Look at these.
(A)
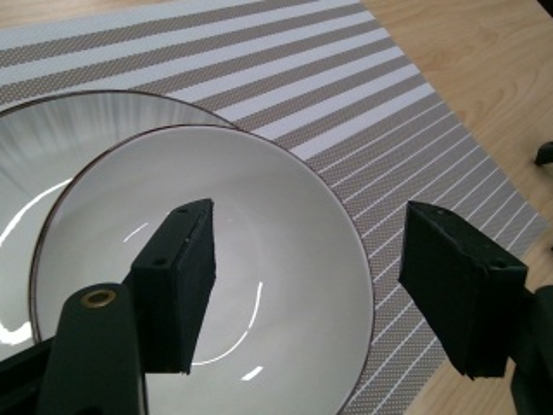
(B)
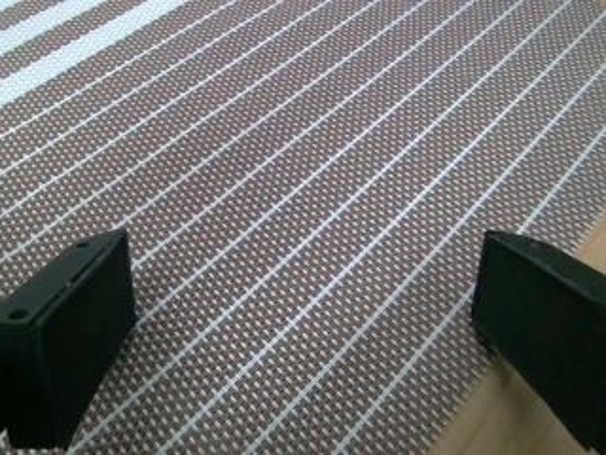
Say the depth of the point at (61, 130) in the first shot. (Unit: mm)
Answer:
It's roughly 176 mm from the lens.
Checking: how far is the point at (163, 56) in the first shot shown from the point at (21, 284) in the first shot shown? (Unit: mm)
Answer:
~160 mm
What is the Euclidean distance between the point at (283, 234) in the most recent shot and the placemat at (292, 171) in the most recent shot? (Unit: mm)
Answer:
I'd say 20 mm.
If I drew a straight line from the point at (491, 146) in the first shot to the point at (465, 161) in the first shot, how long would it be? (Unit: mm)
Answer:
Around 47 mm, point to point.
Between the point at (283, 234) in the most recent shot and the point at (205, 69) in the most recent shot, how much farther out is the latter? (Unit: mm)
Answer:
by 27 mm
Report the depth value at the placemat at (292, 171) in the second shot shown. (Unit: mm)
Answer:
Its depth is about 119 mm.
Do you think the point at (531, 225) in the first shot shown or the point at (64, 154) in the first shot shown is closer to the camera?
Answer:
Pretty sure it's the point at (64, 154) in the first shot shown.
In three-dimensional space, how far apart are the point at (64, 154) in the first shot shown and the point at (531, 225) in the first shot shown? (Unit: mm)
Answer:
roughly 346 mm
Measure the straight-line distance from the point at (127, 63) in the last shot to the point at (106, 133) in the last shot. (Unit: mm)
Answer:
It's about 31 mm.
